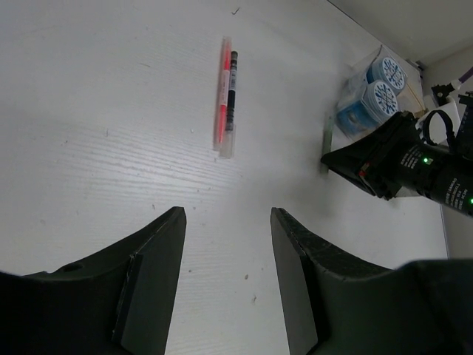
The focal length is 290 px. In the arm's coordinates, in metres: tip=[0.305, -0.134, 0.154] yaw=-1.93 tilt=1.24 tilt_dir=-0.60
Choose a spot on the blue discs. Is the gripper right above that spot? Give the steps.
Blue discs: pixel (385, 81)
Where the gripper would land: (141, 235)
Gap right in the image ≈ 0.340 m
Gap up in the image ≈ 0.252 m
Image right, in the arm's axes = (cos(yaw), sin(yaw)) = (cos(-1.93), sin(-1.93)) = (-0.352, -0.936)
Image up, in the arm's axes = (-sin(yaw), cos(yaw)) = (0.936, -0.352)
Move = gap right · image right + gap up · image up = 0.340 · (-0.352, -0.936) + 0.252 · (0.936, -0.352) = (0.116, -0.407) m
Goal = tip + move = (0.305, -0.134) + (0.116, -0.407) = (0.421, -0.541) m
Distance to move = √(0.116² + (-0.407)²) = 0.423 m
Lined up (within 0.02 m)? 0.423 ≥ 0.02, so no
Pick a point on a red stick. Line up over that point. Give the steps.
Red stick: pixel (224, 92)
Where the gripper would land: (141, 235)
Gap right in the image ≈ 0.082 m
Gap up in the image ≈ 0.173 m
Image right, in the arm's axes = (cos(yaw), sin(yaw)) = (cos(-1.93), sin(-1.93)) = (-0.352, -0.936)
Image up, in the arm's axes = (-sin(yaw), cos(yaw)) = (0.936, -0.352)
Move = gap right · image right + gap up · image up = 0.082 · (-0.352, -0.936) + 0.173 · (0.936, -0.352) = (0.133, -0.138) m
Goal = tip + move = (0.305, -0.134) + (0.133, -0.138) = (0.438, -0.272) m
Distance to move = √(0.133² + (-0.138)²) = 0.192 m
Already lined up (within 0.02 m)? 0.192 ≥ 0.02, so no
